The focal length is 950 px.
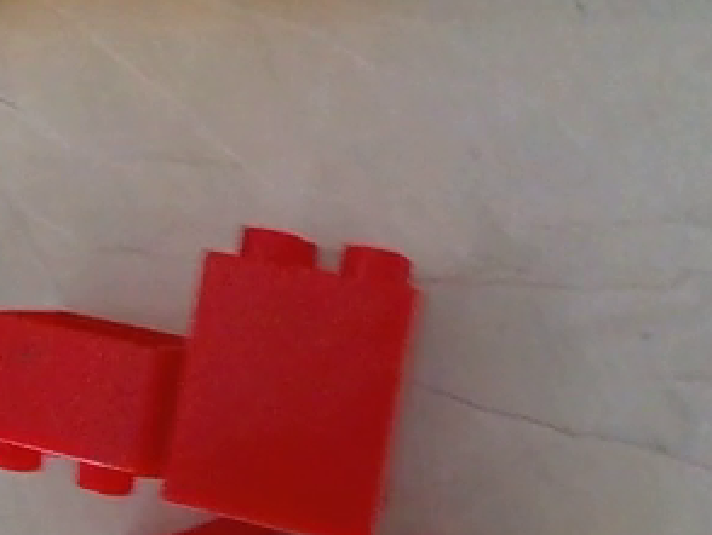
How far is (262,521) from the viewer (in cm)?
13.5

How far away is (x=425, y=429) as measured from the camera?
16.4cm

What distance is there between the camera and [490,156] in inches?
6.50

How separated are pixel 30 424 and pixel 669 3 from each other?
12.3 cm

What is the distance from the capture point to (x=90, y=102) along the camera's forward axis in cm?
17.5

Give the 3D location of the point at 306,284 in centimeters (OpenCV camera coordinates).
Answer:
(-0.7, 0.3, 13.6)

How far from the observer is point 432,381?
0.540ft

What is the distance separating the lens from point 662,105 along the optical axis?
0.162m

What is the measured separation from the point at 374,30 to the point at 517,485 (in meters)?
0.082

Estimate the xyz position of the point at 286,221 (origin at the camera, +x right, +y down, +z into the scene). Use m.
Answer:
(-0.012, -0.008, 0.169)

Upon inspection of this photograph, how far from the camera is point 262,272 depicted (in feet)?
0.450

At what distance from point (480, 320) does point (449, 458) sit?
0.024 meters

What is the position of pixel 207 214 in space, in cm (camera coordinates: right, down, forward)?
(-2.7, -0.9, 17.1)

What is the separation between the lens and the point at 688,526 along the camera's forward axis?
0.519 feet

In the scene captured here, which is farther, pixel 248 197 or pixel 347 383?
pixel 248 197

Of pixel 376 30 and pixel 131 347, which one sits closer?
pixel 131 347

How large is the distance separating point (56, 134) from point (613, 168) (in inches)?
3.91

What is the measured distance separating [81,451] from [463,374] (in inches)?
2.57

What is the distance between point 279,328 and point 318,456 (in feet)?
0.063

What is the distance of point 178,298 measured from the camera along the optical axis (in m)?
0.171

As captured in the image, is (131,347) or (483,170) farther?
(483,170)
